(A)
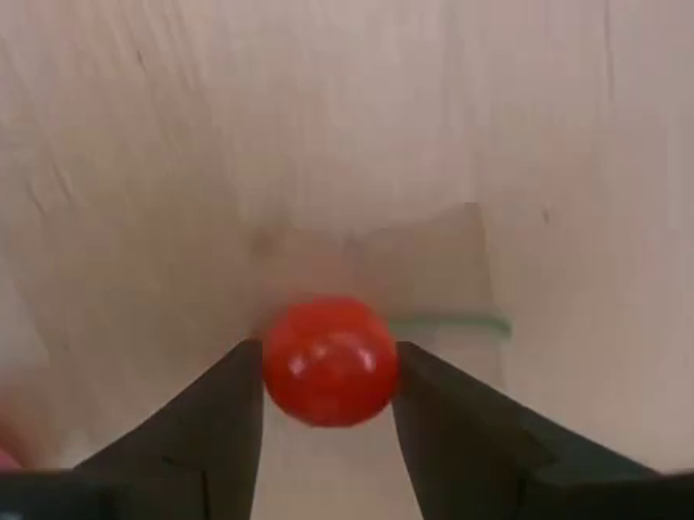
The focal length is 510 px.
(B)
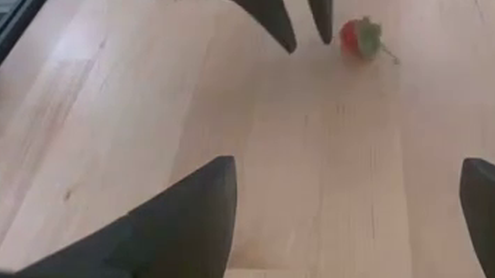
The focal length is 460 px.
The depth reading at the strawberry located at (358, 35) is 0.320 m.
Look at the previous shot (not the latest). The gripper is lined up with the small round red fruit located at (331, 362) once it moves 0.002 m to the left and 0.009 m up.
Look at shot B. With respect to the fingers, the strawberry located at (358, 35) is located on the right.
